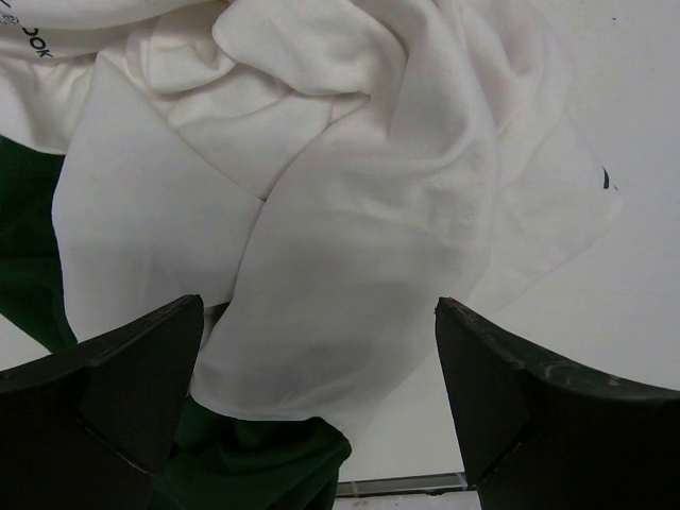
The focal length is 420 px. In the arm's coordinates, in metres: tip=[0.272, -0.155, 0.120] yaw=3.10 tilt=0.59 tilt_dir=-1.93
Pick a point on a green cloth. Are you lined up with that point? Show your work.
Green cloth: pixel (230, 464)
Where the gripper would land: (308, 285)
Gap right in the image ~ -0.040 m
Gap up in the image ~ -0.104 m
Image right, in the arm's axes = (cos(yaw), sin(yaw)) = (cos(3.10), sin(3.10)) = (-0.999, 0.042)
Image up, in the arm's axes = (-sin(yaw), cos(yaw)) = (-0.042, -0.999)
Move = gap right * image right + gap up * image up = -0.040 * (-0.999, 0.042) + (-0.104) * (-0.042, -0.999) = (0.044, 0.102) m
Target = tip + move = (0.272, -0.155) + (0.044, 0.102) = (0.316, -0.053) m
Distance to move = sqrt(0.044**2 + 0.102**2) = 0.111 m
Lined up (within 0.02 m)? 0.111 >= 0.02, so no
